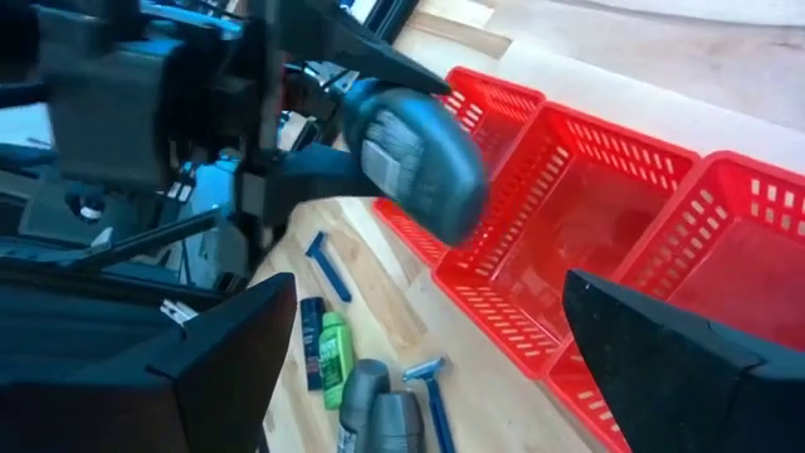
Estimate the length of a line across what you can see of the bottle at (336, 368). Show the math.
Actual size ≈ 9.7 cm
Edge pixels: (336, 312), (336, 408)
Size in the image = 408 - 312 = 96 px
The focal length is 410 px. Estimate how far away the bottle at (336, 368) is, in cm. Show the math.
Distance = focal length × actual size / size in the image = 410 × 9.7 / 96 = 41.4 cm
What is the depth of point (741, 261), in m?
0.23
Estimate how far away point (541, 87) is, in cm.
36.4
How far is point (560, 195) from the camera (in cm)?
31.8
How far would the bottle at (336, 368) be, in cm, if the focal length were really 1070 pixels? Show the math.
Distance = focal length × actual size / size in the image = 1070 × 9.7 / 96 = 108.1 cm
